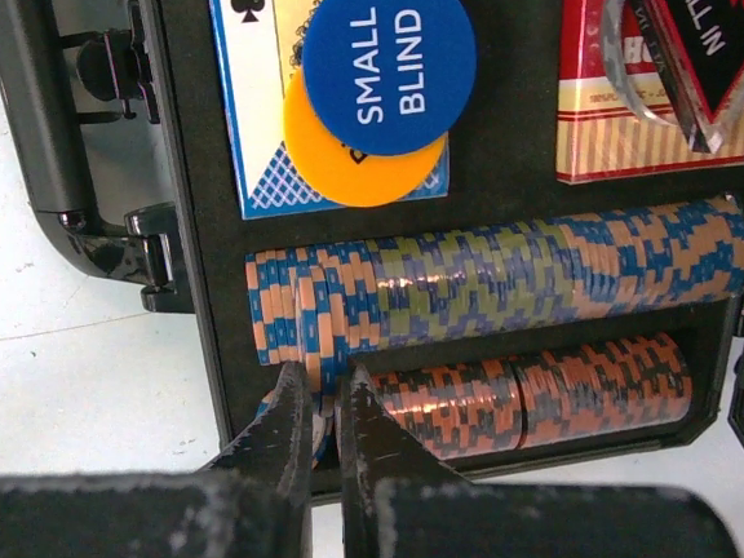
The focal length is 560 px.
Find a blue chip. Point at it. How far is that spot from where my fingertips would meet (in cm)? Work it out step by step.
Where the fingertips would meet: pixel (329, 372), depth ≈ 14.9 cm
Blue chip: pixel (389, 44), depth ≈ 14.9 cm
Forward = object depth - fingertip depth = 14.9 - 14.9 = 0.0 cm
Right of the fingertips ≈ 1.6 cm
Down from the fingertips ≈ -8.8 cm
Total distance = √(forward² + right² + down²) = √(0.0² + 1.6² + (-8.8)²) = 8.9 cm
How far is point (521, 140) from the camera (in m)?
0.181
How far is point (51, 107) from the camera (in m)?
0.186
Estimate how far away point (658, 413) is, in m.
0.210
